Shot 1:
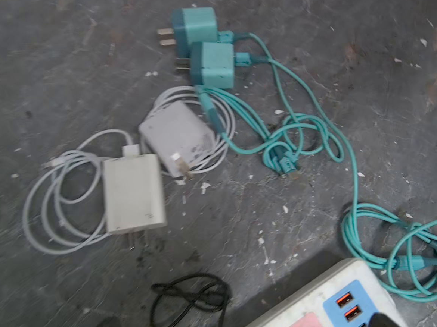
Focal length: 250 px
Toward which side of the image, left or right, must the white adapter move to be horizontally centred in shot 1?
right
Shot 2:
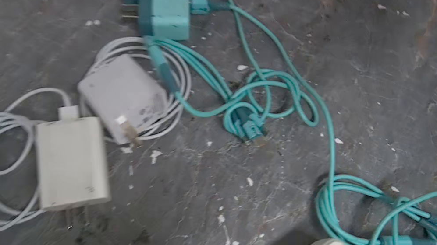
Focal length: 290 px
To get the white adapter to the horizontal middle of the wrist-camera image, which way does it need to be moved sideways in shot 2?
right
